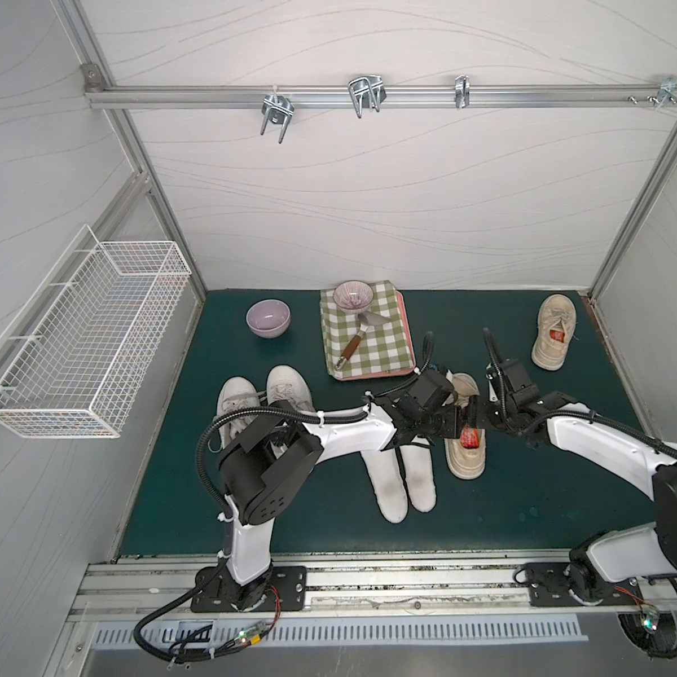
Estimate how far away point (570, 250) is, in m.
1.16
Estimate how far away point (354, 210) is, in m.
1.06
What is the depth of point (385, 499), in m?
0.86
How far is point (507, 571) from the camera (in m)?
0.78
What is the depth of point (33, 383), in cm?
62.6
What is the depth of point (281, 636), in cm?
71.1
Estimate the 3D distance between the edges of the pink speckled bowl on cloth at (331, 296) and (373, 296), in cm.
11.9
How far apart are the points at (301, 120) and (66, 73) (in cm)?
42.1
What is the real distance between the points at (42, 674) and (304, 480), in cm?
63.1
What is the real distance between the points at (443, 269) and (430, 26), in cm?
61.2
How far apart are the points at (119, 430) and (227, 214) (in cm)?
62.0
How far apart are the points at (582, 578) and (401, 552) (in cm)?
32.7
